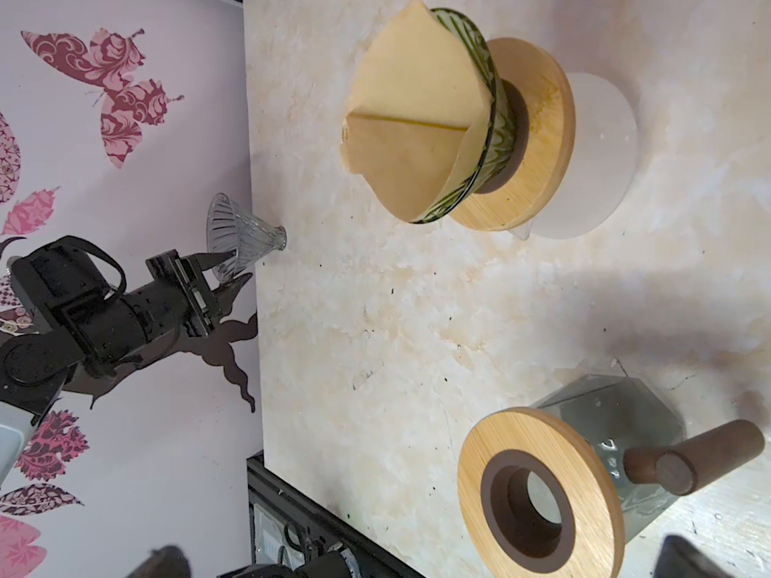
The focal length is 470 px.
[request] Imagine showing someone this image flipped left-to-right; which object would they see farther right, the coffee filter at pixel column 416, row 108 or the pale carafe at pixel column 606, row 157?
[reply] the coffee filter
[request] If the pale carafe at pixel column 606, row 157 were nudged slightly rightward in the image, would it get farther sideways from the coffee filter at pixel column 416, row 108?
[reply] yes
